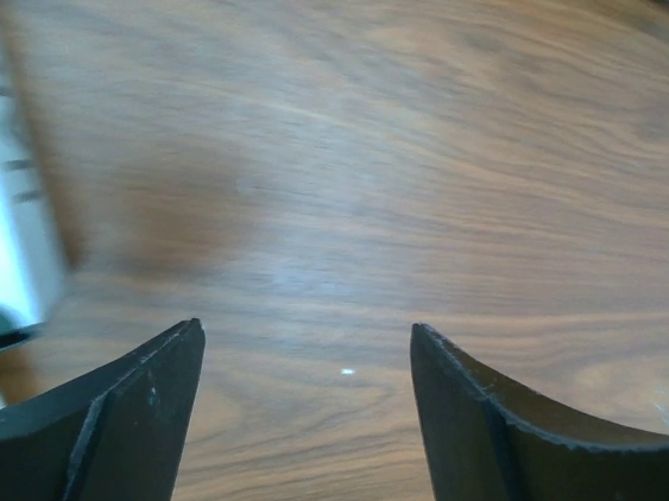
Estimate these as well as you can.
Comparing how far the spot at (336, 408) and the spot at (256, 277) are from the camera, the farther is the spot at (336, 408).
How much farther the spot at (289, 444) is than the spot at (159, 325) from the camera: 4.1cm.
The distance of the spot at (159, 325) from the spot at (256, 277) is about 4.9cm.
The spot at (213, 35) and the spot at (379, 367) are 18.6cm apart.
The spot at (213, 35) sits 19.2cm from the camera.
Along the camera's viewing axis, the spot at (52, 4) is 16.9cm out.
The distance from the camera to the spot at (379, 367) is 26.1cm.
